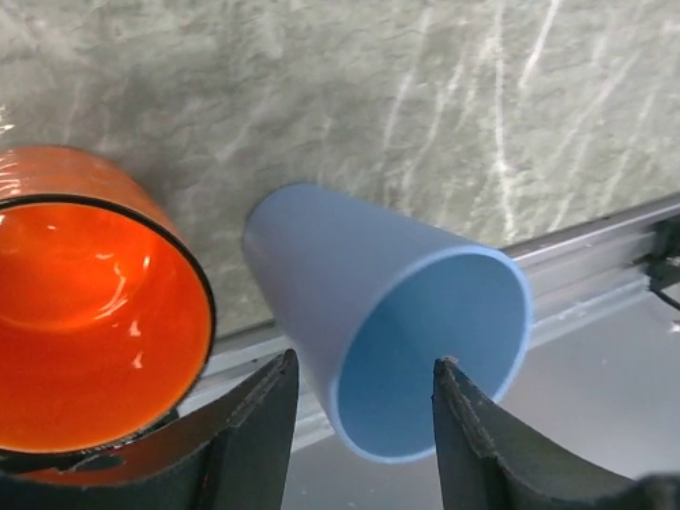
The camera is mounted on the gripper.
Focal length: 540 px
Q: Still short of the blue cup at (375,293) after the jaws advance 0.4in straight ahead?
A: yes
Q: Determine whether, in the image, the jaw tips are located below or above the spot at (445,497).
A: In the image, the jaw tips are above the spot at (445,497).
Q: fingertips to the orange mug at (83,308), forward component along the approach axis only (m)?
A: That'd be 0.063m.
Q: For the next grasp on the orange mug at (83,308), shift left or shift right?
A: Hmm, left.
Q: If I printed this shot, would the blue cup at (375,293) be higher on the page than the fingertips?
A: Yes.
